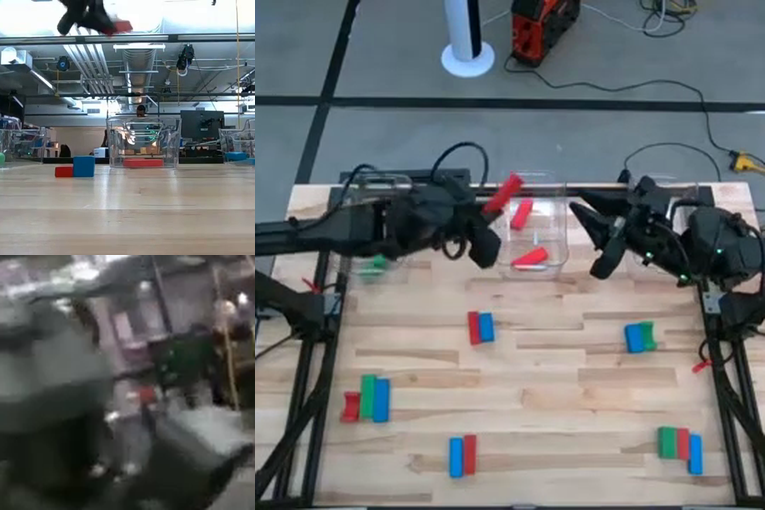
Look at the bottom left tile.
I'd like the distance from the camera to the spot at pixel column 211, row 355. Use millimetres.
4602
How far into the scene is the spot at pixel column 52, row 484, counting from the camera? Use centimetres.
30
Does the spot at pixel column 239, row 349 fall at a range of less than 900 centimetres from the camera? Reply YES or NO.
YES
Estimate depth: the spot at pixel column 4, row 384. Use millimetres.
284
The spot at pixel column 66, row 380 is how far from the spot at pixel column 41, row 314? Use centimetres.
5
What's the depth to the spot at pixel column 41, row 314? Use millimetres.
319
